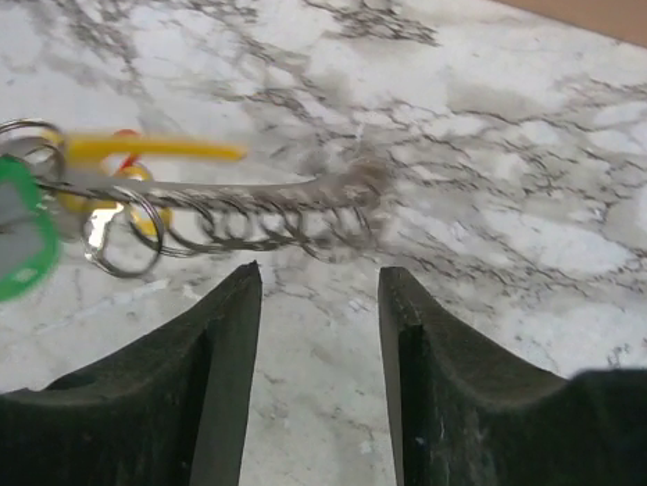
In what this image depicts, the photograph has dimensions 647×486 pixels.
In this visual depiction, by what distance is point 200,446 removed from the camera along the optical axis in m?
0.085

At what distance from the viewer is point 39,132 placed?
37.6 centimetres

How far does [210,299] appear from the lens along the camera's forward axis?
0.116 m

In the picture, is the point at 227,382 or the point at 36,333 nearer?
the point at 227,382

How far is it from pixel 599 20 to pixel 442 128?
10.5 centimetres

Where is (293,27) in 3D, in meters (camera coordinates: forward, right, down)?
(0.349, -0.019, -0.141)

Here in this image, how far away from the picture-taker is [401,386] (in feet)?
0.338

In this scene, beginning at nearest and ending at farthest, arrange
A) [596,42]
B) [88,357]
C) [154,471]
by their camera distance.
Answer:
[154,471] < [596,42] < [88,357]

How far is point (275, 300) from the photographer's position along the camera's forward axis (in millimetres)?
313

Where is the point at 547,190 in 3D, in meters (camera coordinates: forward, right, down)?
(0.290, 0.121, -0.028)

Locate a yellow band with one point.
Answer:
(161, 149)

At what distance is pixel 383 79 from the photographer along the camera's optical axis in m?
0.326

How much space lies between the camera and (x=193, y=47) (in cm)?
36.4

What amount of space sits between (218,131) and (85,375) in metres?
0.282

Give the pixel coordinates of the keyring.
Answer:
(272, 202)

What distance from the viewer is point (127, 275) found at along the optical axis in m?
0.335

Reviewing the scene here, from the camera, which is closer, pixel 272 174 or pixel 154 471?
pixel 154 471

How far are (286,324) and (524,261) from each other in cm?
13.3

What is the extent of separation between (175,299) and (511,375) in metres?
0.276
